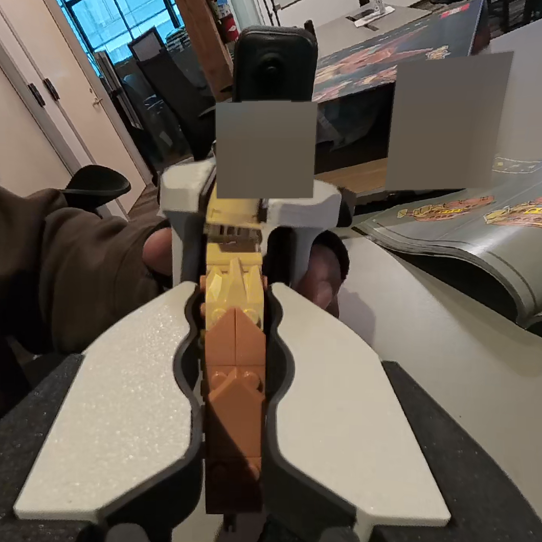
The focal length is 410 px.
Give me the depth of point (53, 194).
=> 0.374 meters
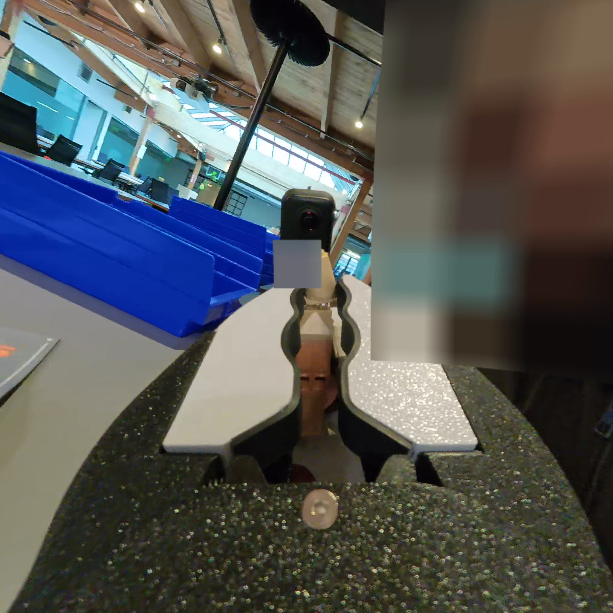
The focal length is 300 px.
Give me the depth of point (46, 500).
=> 0.142 meters
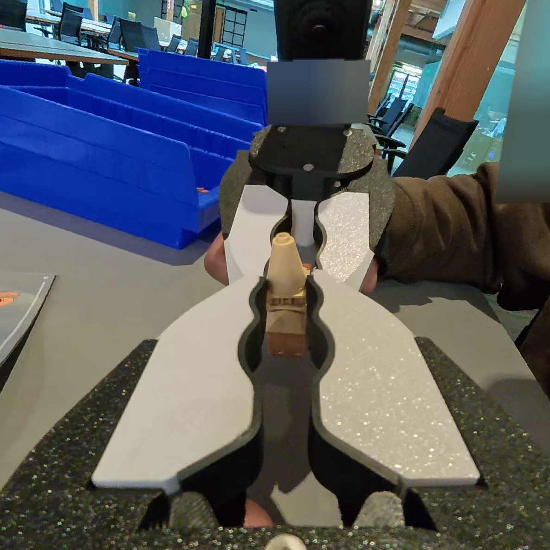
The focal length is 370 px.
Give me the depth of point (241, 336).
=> 0.096 meters
